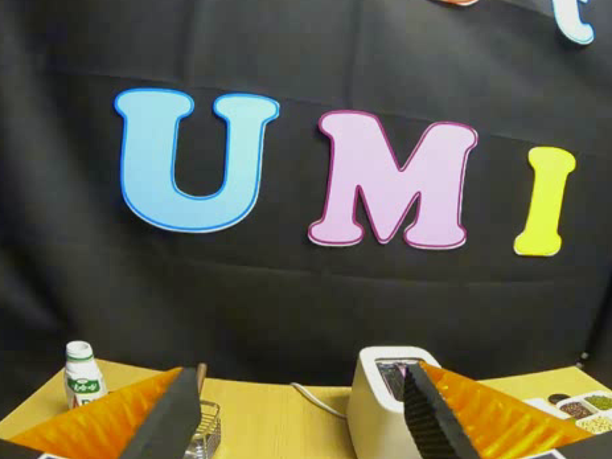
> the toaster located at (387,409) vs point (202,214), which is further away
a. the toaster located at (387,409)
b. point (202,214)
b. point (202,214)
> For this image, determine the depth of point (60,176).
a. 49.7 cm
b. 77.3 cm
b. 77.3 cm
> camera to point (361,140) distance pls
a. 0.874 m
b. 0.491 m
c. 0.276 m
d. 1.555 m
a. 0.874 m
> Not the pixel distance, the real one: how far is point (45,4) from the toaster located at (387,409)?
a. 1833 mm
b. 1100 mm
b. 1100 mm
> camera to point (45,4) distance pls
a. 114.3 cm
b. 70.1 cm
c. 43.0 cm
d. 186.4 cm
b. 70.1 cm
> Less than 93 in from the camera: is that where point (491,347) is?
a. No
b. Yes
b. Yes
